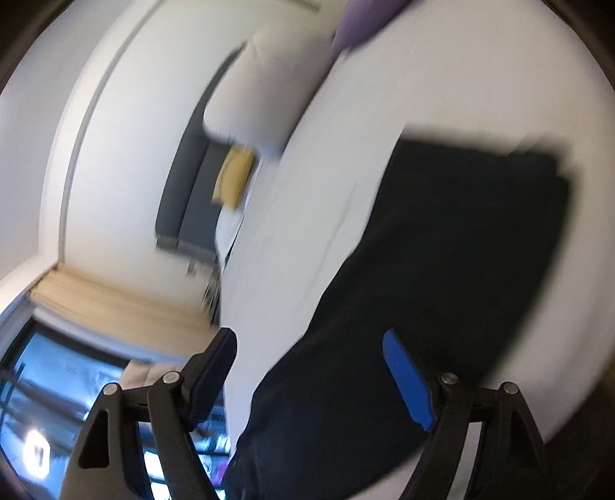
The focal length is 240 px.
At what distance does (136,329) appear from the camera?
4.930ft

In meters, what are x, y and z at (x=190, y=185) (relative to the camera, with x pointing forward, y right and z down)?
(1.725, -0.986, -0.676)

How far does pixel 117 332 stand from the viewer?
1349mm

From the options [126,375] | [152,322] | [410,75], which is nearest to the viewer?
[410,75]

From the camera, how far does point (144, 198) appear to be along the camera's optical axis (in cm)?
172.2

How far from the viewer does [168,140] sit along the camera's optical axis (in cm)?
160.8

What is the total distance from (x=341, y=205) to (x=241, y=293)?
56.5 cm

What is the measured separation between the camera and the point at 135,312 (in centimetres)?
163.7

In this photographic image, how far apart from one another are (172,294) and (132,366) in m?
1.146

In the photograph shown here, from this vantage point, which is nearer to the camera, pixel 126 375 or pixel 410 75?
pixel 410 75

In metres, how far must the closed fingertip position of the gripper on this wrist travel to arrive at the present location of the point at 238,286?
0.790

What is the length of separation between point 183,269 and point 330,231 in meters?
2.140

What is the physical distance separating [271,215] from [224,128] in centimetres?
50.6

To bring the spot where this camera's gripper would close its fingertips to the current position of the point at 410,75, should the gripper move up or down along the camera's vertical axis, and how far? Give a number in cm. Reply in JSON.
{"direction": "up", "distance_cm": 29.9}

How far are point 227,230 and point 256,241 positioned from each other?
2.683 ft

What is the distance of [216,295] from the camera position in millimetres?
1912

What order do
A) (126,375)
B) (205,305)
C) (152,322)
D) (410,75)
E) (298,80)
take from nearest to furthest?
(410,75), (298,80), (126,375), (152,322), (205,305)

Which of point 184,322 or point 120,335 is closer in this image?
point 120,335

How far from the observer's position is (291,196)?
556 millimetres

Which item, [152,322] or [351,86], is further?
[152,322]

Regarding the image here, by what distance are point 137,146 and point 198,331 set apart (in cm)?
178.7

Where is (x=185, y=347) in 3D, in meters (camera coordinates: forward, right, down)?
(1.642, -0.996, 0.661)

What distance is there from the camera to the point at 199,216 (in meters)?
1.825

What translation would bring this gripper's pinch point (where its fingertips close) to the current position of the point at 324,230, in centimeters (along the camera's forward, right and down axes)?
(21.8, 2.3, -8.8)

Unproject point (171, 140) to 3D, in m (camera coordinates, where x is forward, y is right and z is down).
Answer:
(1.618, -1.212, -1.113)

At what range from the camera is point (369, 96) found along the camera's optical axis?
317 millimetres

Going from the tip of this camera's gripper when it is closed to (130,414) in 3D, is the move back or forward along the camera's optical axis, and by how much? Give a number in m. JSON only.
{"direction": "back", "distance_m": 0.074}
